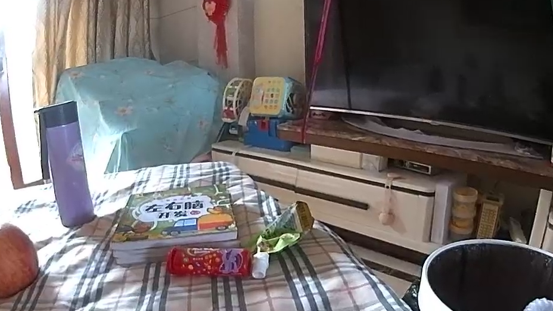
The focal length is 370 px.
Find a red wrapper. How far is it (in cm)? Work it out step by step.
Pixel: (205, 262)
Endpoints: (165, 261), (251, 263)
Size in pixels = sqrt((251 - 165)^2 + (263 - 261)^2) = 86 px
Real size ≈ 9.5 cm
Distance = focal length * real size / size in pixels = 370 * 9.5 / 86 = 40.9 cm
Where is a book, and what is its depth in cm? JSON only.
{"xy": [177, 220], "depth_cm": 46.8}
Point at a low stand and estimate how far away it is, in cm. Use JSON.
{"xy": [367, 189], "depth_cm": 133.6}
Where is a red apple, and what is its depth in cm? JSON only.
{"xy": [4, 259], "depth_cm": 32.5}
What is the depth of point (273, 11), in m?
1.810
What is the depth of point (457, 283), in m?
0.400
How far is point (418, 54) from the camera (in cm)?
124.8
